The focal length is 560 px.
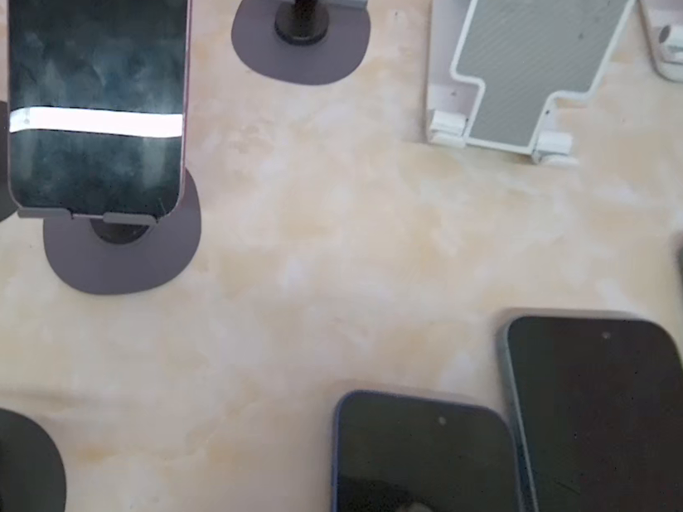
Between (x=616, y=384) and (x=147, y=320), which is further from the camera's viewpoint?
(x=616, y=384)

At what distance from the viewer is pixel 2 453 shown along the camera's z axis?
0.214m

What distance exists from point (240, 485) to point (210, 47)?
0.758 ft

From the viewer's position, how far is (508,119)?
30.7cm

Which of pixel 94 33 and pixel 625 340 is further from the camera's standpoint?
pixel 625 340

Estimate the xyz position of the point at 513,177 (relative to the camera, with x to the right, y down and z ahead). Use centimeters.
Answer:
(8.3, -3.9, 32.8)

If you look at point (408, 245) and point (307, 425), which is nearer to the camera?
point (307, 425)

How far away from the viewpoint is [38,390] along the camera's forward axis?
0.228 metres

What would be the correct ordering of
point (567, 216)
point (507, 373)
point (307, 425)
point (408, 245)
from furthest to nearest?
point (567, 216)
point (408, 245)
point (507, 373)
point (307, 425)

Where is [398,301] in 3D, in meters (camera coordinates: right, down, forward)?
(0.022, 0.020, 0.285)

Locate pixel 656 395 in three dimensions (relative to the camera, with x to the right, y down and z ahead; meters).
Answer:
(0.122, 0.053, 0.282)

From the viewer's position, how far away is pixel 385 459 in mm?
243

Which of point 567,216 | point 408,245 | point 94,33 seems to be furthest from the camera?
point 567,216

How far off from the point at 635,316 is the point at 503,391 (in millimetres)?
74

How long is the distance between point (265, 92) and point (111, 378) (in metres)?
0.174

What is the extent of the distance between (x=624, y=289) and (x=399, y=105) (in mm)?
136

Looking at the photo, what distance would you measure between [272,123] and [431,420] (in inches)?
6.38

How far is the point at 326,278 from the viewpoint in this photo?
0.282 metres

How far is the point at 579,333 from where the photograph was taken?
0.939ft

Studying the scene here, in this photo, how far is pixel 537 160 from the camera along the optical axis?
1.037 feet

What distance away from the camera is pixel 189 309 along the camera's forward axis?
260 millimetres

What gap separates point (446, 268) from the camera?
298 mm

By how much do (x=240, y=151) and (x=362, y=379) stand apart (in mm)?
127
